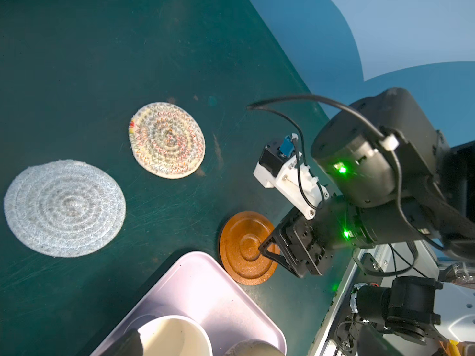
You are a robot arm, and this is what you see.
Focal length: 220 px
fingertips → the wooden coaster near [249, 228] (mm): 257
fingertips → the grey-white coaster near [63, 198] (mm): 264
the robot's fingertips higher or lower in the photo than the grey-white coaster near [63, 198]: lower
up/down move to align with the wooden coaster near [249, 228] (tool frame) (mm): down: 97
